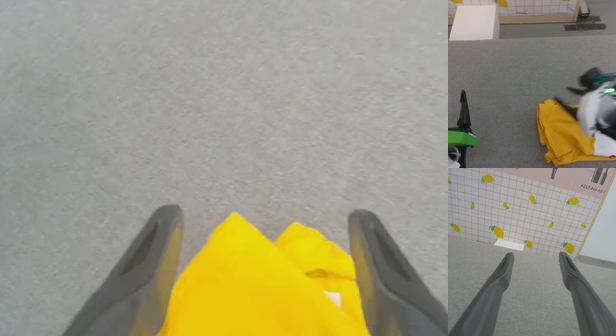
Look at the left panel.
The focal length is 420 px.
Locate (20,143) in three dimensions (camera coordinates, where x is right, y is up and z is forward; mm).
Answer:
(-152, 18, 325)

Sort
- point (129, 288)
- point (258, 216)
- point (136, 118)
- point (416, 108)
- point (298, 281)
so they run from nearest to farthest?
point (129, 288)
point (298, 281)
point (258, 216)
point (416, 108)
point (136, 118)

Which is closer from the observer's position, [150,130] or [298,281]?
[298,281]

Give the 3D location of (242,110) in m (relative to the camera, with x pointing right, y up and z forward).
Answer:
(0.014, 0.042, 0.306)

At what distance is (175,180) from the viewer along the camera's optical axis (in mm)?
284

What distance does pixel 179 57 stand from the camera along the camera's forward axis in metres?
0.34

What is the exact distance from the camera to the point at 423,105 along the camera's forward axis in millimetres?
287

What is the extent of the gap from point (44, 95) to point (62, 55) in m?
0.04

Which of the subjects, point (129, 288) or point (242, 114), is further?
point (242, 114)

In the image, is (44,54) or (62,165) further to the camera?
(44,54)

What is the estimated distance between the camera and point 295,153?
281mm

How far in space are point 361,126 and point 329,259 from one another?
0.11 m

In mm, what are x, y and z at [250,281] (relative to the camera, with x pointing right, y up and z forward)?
(14, -59, 216)

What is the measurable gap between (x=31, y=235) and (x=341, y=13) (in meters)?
0.29

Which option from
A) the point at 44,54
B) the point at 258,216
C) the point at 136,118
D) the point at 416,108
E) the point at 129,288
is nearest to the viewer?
the point at 129,288

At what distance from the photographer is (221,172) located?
0.28 meters

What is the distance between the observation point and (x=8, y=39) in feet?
1.29

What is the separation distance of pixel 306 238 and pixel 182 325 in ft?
0.26

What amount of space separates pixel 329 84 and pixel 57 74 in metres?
0.22

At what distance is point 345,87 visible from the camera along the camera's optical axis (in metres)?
0.30

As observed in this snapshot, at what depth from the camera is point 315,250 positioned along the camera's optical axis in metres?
0.22

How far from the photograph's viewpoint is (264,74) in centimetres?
32.2

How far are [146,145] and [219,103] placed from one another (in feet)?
0.20
